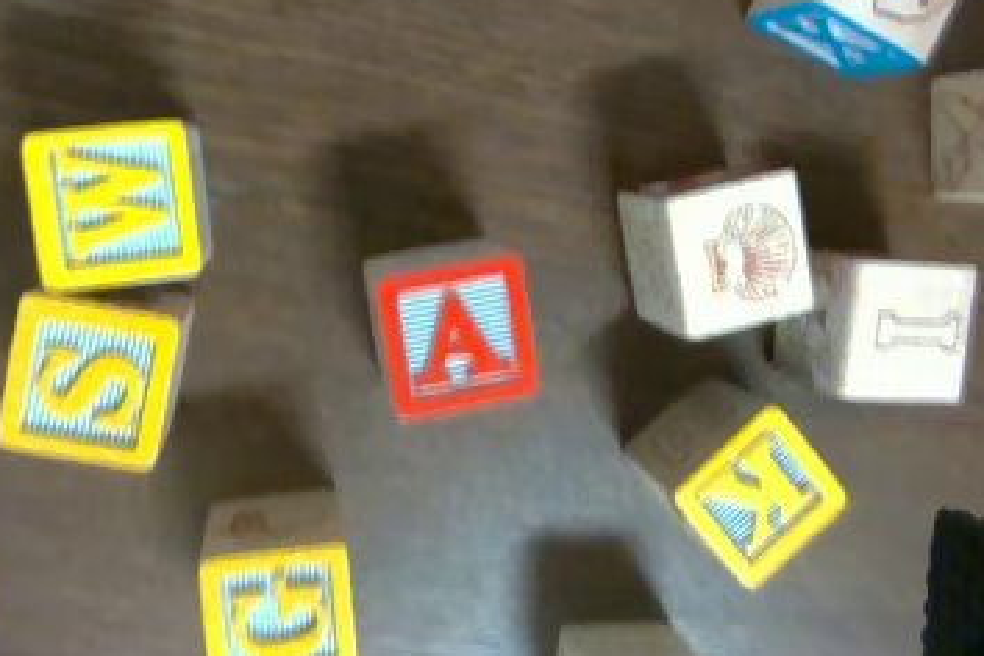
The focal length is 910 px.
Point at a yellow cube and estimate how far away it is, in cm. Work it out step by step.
Location: (118, 193)
Opposite edges: (31, 214), (205, 195)
Size in the image = √((205 - 31)² + (214 - 195)²) = 175 px
Real size ≈ 3.2 cm
Depth = focal length · real size / size in the image = 910 · 3.2 / 175 = 16.6 cm
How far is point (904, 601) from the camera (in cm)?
23.6
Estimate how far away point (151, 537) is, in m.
0.21
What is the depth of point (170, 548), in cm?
20.9
